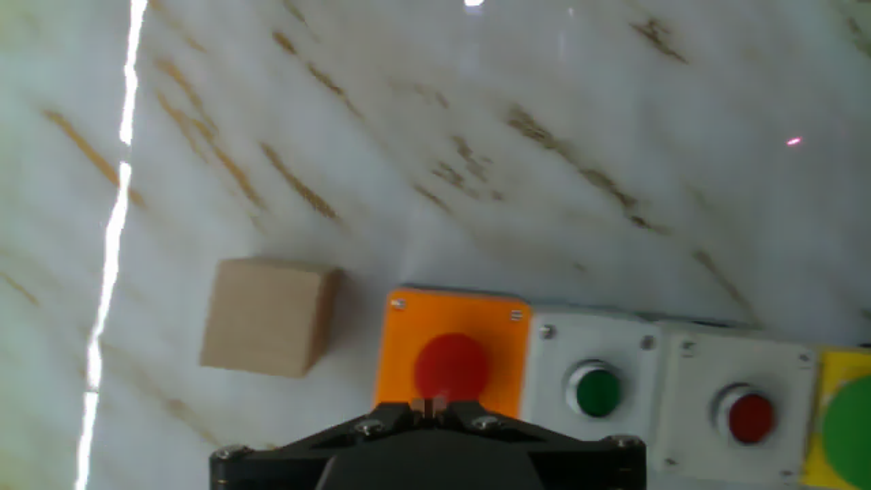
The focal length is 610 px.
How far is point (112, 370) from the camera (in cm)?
39.9
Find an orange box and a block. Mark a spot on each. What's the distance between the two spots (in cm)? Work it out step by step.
Orange box: at (453, 366), depth ≈ 30.9 cm
Block: at (267, 317), depth ≈ 34.0 cm
Offset across the image ≈ 10.4 cm
Depth offset = 34.0 − 30.9 = 3.1 cm
Distance = √(offset across the image² + depth offset²) = √(10.4² + 3.1²) = 10.9 cm
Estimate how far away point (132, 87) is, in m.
0.395
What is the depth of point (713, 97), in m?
0.391
